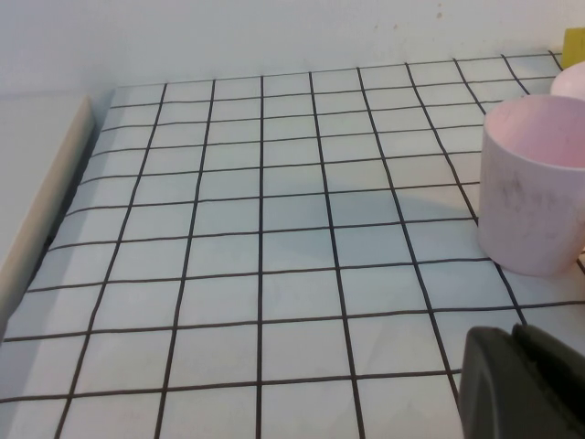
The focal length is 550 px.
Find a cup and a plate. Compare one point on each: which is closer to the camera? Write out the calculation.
Cup: pixel (535, 183), depth ≈ 30.2 cm
Plate: pixel (571, 81), depth ≈ 49.3 cm
Compare the depths: 30.2 < 49.3
Answer: cup
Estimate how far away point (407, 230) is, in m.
0.392
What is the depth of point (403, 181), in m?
0.434
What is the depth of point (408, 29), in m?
0.571
